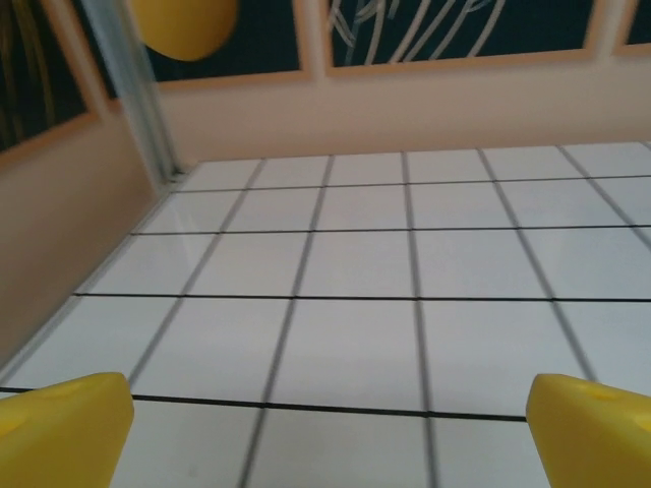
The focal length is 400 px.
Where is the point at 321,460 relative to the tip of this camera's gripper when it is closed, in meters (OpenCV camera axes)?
(-0.002, 0.083, 0.126)

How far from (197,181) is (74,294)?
0.23 m

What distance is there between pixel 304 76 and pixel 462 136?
0.757 ft

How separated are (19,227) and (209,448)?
1.005ft

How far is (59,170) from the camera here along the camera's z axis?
441 millimetres

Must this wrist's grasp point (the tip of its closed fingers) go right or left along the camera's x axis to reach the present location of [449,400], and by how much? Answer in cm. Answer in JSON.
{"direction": "right", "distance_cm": 7.4}

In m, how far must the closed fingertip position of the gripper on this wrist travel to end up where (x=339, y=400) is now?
0.17

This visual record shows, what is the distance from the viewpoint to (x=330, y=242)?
0.39m

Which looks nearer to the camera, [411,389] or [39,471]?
[39,471]

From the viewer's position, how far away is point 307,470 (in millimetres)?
216

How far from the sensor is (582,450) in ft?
0.25

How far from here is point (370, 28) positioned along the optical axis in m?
0.50

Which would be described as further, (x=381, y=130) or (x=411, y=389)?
(x=381, y=130)

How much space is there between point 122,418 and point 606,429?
0.323ft

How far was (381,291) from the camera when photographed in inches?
12.89

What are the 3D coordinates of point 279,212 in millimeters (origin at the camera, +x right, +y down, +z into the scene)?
(-50, -38, 454)

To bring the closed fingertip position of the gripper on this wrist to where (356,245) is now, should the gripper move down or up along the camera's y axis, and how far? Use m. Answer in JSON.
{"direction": "up", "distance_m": 0.035}

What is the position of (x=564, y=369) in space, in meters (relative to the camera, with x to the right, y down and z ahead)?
(0.151, 0.077, 0.250)

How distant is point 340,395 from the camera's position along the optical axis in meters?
0.25

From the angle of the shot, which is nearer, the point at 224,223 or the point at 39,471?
the point at 39,471

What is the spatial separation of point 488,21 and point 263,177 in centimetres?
33.5

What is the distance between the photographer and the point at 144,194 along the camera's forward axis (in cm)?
58.8

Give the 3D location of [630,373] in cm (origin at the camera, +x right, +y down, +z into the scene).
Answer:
(18.7, 7.8, 24.3)

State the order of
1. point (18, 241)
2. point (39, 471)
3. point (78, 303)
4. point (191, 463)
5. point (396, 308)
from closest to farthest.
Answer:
point (39, 471) → point (191, 463) → point (396, 308) → point (78, 303) → point (18, 241)

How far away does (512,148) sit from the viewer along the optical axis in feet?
1.74

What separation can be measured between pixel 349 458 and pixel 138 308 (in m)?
0.22

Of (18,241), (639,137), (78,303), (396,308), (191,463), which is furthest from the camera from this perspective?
(639,137)
